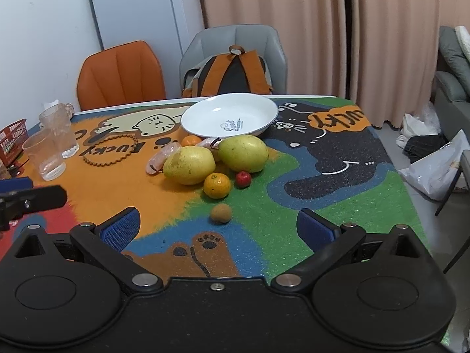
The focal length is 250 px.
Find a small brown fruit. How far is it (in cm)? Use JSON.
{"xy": [221, 213], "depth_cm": 31.5}
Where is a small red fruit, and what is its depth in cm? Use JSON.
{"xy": [243, 179], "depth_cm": 36.5}
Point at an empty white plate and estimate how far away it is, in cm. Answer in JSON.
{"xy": [230, 119], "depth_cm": 55.0}
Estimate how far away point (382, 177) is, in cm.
33.4
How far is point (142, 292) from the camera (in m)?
0.05
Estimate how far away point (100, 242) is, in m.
0.07
